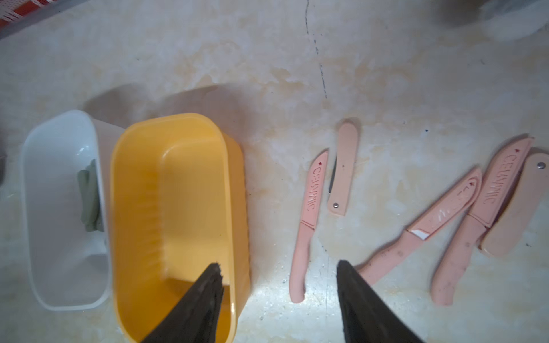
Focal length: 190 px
<question>Is the green knives seen at (x=89, y=196) less than 11 inches from the gripper's fingertips? (Y/N)</question>
<answer>N</answer>
<question>Is the white box seen at (x=59, y=238) less than 12 inches from the gripper's fingertips? (Y/N)</question>
<answer>N</answer>
<question>Is the yellow box seen at (x=184, y=193) less than 22 inches from the gripper's fingertips? (Y/N)</question>
<answer>Y</answer>
